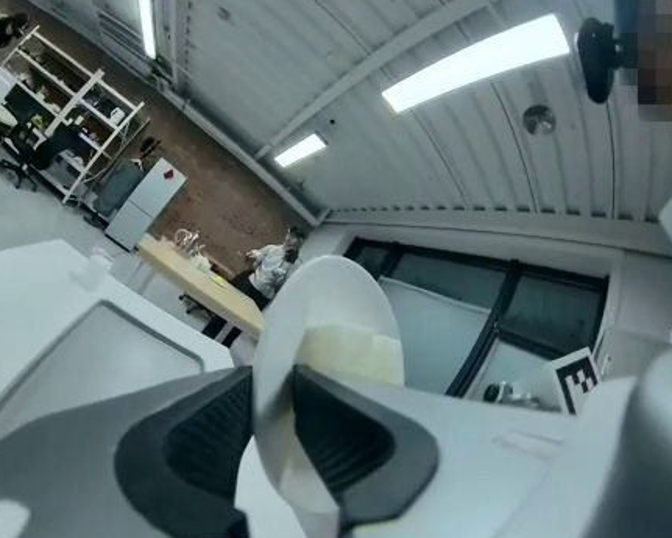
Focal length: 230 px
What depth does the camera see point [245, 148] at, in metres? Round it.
3.58 m
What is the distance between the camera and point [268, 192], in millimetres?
4086 mm
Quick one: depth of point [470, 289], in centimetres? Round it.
251 cm
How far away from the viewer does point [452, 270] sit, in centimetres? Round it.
275 cm
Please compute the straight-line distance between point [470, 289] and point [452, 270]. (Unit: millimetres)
327 mm
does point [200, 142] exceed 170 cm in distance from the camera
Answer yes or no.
yes
